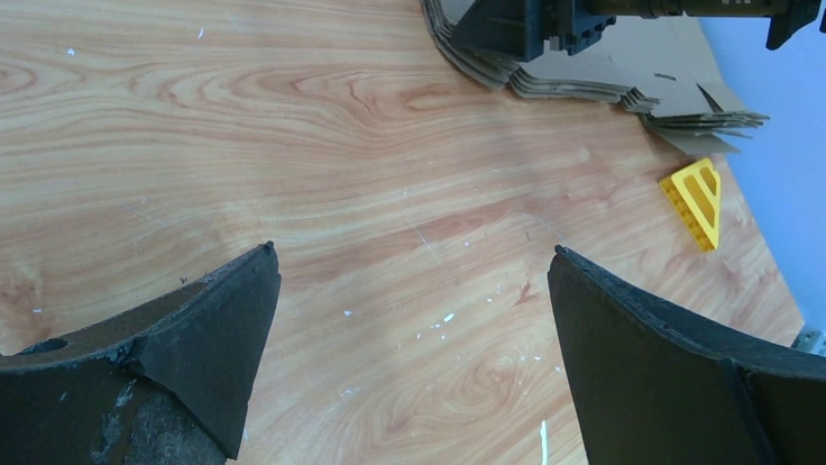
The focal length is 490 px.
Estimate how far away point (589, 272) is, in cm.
11.9
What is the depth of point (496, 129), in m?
0.39
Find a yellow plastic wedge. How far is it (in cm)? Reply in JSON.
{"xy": [691, 187], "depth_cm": 54.9}
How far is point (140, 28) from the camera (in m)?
0.25
